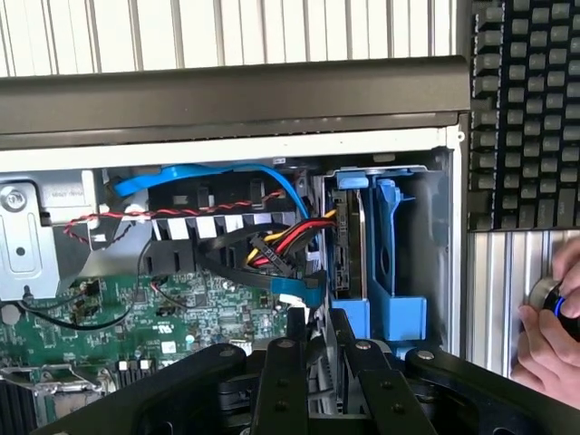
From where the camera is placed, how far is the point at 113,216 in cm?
19.0

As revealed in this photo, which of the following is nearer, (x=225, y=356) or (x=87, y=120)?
(x=225, y=356)

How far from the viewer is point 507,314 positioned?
1.256 ft

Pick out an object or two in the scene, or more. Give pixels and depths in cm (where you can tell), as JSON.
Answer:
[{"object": "disk", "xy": [350, 245], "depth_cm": 20.7}, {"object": "blue ribbon cable", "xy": [207, 170]}, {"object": "keyboard", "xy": [525, 109], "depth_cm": 31.9}]

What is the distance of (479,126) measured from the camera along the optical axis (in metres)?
0.325

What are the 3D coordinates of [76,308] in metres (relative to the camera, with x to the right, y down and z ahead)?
(-0.202, 0.083, 0.336)

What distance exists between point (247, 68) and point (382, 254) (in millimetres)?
152

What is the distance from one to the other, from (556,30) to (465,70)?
0.216 m

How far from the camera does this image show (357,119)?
181mm

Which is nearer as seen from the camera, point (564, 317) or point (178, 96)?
point (178, 96)

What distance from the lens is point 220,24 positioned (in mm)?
338

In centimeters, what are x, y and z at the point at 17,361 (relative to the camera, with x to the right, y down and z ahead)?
(-27.2, 14.0, 35.3)

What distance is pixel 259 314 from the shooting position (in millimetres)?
353

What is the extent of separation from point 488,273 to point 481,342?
3.05 inches

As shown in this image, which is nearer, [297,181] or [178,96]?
[178,96]

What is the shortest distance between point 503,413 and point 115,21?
406 mm

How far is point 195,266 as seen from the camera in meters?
0.269

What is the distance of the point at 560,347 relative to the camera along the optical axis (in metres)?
0.332
